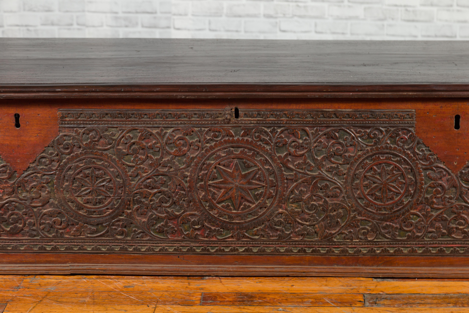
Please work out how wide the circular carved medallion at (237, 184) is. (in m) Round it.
I'd put it at 0.22 meters.
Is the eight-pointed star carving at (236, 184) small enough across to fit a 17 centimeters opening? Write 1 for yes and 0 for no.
1
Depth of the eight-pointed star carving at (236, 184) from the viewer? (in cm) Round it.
Close to 146 centimeters.
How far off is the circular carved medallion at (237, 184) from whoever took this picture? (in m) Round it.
Looks like 1.46 meters.
